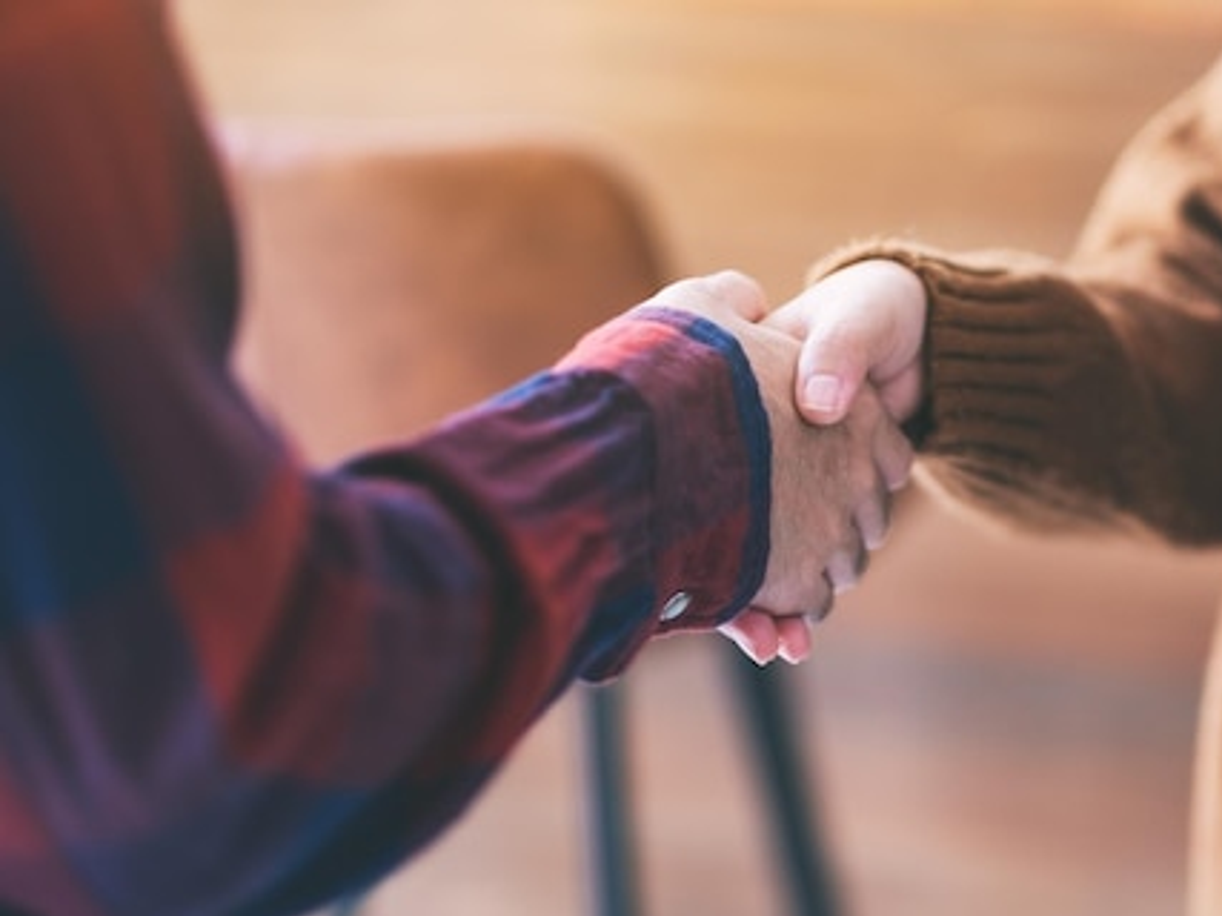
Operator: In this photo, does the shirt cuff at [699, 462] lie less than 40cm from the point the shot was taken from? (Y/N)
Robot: N.
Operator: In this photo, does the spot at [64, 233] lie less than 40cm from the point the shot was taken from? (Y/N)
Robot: N.
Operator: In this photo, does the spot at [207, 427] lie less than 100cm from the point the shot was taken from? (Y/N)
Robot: Y.
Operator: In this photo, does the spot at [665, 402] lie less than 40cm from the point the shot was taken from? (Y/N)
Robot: N.
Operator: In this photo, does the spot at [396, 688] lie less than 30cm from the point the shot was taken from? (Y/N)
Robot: N.
